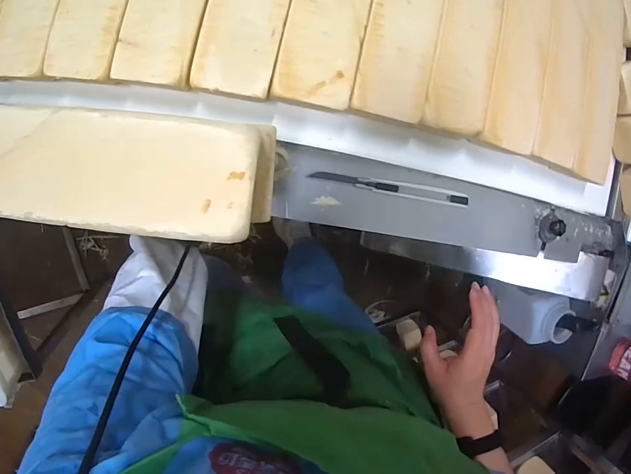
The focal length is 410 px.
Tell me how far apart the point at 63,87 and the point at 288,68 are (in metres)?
0.25

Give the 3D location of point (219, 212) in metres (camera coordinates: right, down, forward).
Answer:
(-0.061, -0.016, 0.254)

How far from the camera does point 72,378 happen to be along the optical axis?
0.838 ft

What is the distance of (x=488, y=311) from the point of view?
45.9 cm

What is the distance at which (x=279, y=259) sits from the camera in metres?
1.27

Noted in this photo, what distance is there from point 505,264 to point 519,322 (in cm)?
17.8

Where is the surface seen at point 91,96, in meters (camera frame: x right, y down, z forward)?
(-0.242, -0.150, 0.372)

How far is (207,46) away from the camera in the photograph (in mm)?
336

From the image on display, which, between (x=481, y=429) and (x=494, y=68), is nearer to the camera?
(x=494, y=68)

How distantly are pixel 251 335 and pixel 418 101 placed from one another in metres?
0.39

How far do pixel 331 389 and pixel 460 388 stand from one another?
6.35 inches

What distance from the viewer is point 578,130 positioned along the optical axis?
43.1cm

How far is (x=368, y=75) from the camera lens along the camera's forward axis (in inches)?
14.60

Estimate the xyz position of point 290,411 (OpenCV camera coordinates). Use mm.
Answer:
(-18, 119, 260)

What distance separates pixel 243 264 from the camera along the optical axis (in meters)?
1.31

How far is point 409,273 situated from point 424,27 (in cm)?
116.4

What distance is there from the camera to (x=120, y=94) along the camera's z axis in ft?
1.24

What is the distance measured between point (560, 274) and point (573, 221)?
0.09 meters

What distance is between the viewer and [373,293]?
144.8 cm
